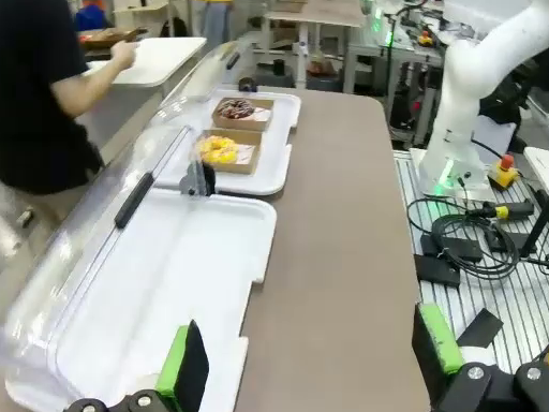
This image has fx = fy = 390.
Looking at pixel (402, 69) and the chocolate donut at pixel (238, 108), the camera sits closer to the chocolate donut at pixel (238, 108).
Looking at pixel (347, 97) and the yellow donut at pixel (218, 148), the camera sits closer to the yellow donut at pixel (218, 148).
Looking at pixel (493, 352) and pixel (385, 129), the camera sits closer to pixel (493, 352).
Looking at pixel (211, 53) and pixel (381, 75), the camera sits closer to pixel (211, 53).
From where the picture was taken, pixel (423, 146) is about 273.7 cm away.
